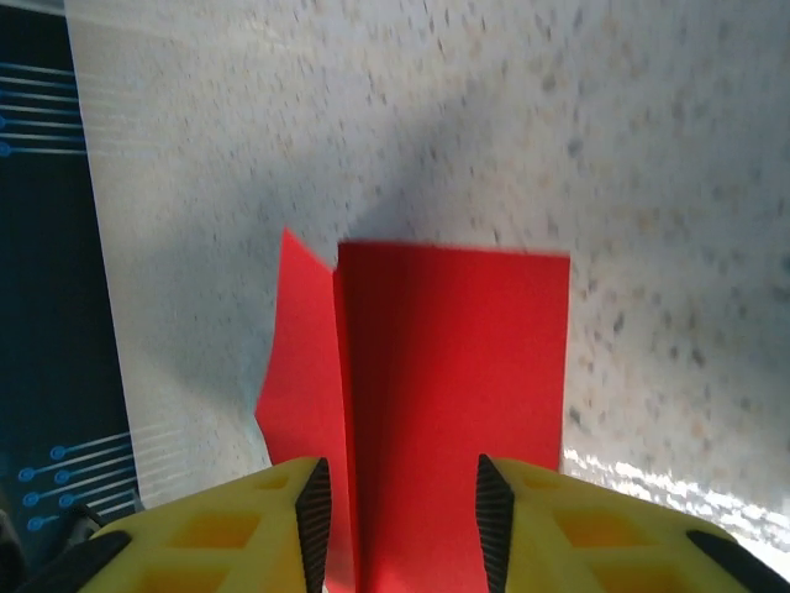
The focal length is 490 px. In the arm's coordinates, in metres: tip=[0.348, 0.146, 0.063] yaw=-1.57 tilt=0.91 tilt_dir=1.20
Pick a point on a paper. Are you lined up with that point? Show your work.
Paper: pixel (457, 371)
Where the gripper would land, going straight down: (564, 407)
Gap right in the picture ≈ -0.038 m
Gap up in the picture ≈ 0.001 m
Picture right, in the arm's axes = (cos(yaw), sin(yaw)) = (cos(-1.57), sin(-1.57)) = (0.001, -1.000)
Picture up, in the arm's axes = (-sin(yaw), cos(yaw)) = (1.000, 0.001)
Move = gap right * picture right + gap up * picture up = -0.038 * (0.001, -1.000) + 0.001 * (1.000, 0.001) = (0.001, 0.038) m
Target = tip + move = (0.348, 0.146) + (0.001, 0.038) = (0.349, 0.184) m
Distance to move = sqrt(0.001^2 + 0.038^2) = 0.038 m
Lined up (within 0.02 m)? 0.038 >= 0.02, so no
